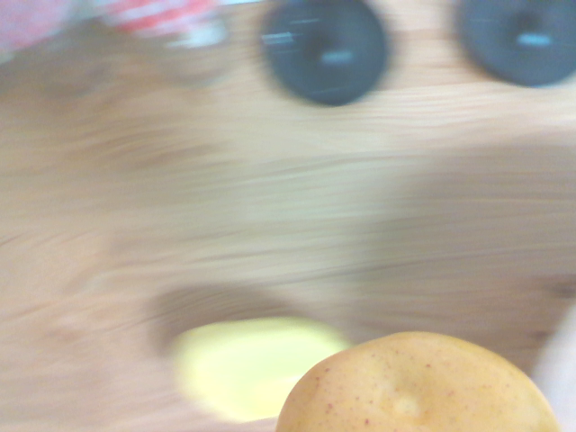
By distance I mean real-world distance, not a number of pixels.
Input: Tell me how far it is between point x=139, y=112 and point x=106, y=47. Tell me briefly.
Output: Roughly 5.3 cm in a straight line.
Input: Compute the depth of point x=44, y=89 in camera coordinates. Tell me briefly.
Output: Looks like 41.1 cm.
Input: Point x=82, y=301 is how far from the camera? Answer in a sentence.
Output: I'd estimate 41.0 cm.
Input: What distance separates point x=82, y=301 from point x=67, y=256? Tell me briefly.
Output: About 3.6 cm, straight-line.
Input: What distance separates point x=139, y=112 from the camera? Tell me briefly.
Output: Estimated at 40.5 cm.
